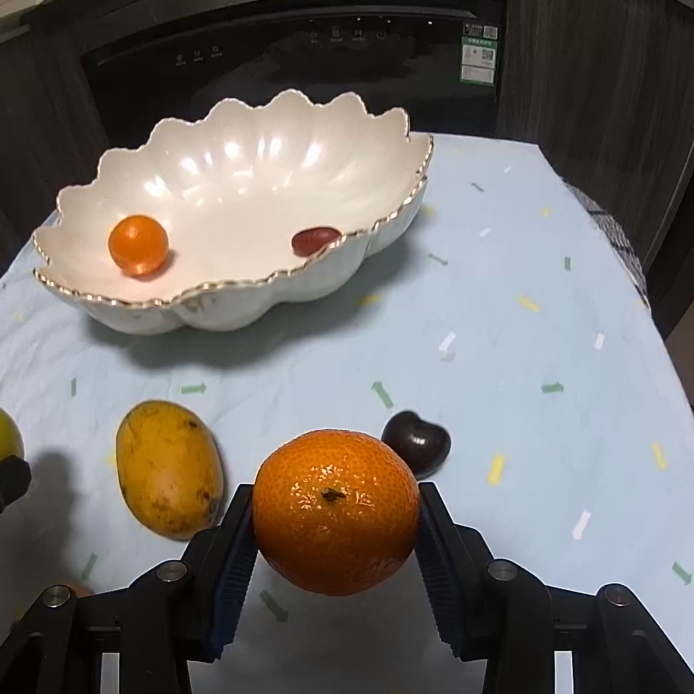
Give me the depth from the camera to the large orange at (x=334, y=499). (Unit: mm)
92 millimeters
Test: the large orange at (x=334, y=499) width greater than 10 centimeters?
nope
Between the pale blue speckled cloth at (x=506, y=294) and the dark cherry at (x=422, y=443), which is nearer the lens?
the dark cherry
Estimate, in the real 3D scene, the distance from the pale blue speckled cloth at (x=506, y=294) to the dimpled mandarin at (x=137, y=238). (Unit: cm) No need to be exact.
24 centimeters
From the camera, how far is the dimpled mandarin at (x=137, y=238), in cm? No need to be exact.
23 centimeters
